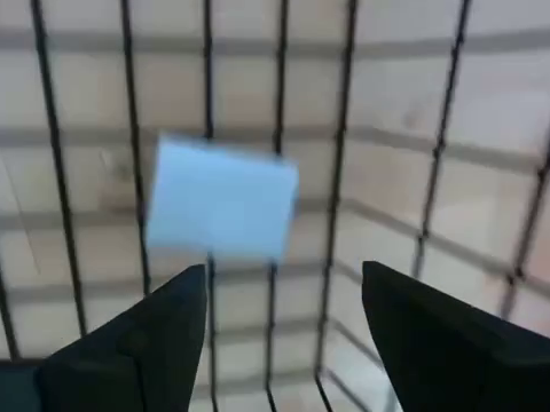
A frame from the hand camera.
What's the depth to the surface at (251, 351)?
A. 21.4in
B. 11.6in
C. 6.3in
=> C
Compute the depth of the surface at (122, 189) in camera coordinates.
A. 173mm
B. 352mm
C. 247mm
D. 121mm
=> D
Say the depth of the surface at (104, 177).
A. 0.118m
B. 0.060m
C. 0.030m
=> A
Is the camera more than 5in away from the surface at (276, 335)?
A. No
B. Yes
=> B
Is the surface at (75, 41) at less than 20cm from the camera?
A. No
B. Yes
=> B
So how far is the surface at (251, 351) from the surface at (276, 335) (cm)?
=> 1.3cm
